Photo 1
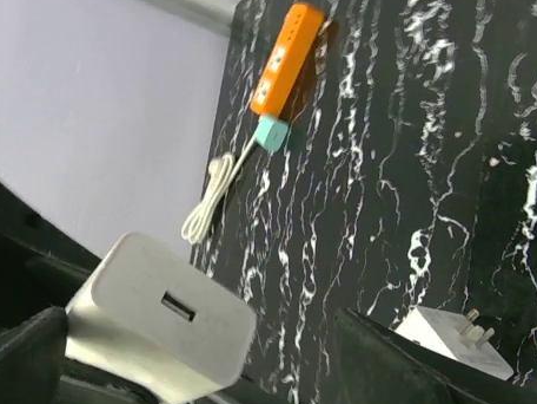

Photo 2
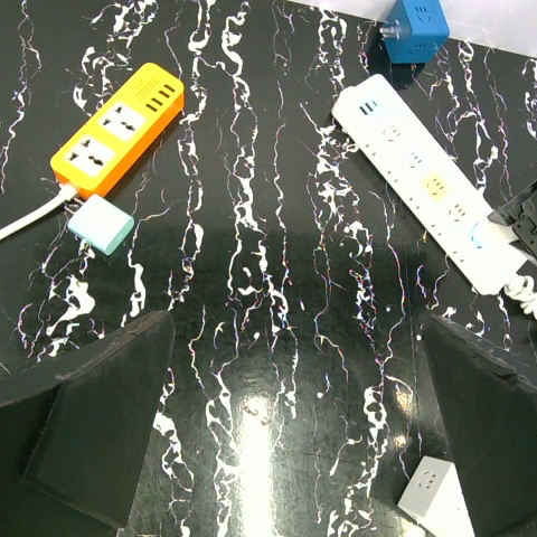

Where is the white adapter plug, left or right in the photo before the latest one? left
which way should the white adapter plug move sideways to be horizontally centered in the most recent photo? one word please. left
